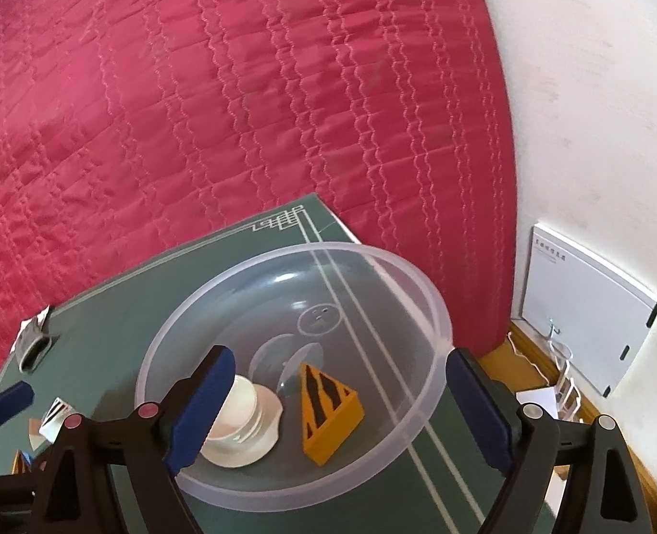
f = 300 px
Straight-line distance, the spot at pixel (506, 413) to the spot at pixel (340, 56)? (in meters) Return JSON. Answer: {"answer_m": 0.530}
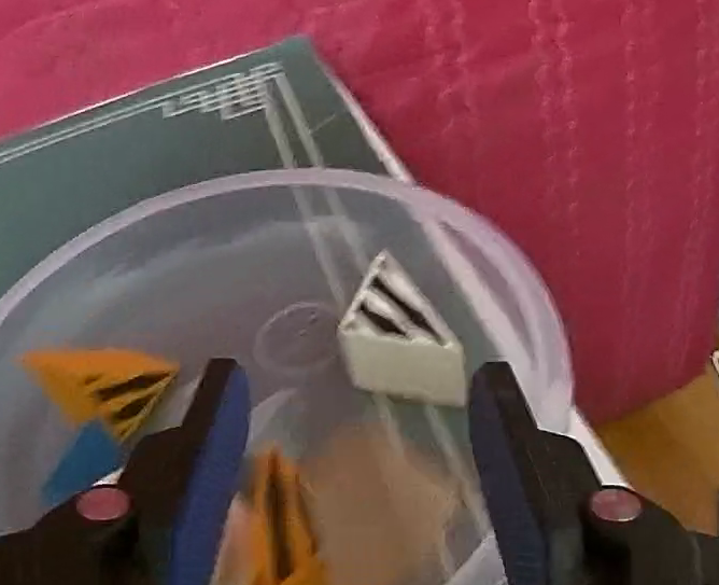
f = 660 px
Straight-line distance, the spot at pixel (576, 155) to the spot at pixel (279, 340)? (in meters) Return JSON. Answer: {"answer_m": 0.478}
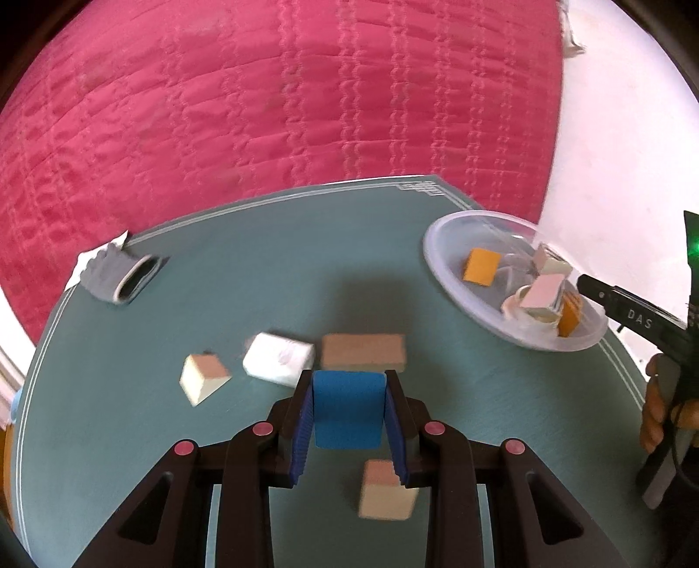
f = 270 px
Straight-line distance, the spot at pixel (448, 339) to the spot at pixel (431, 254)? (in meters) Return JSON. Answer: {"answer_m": 0.082}
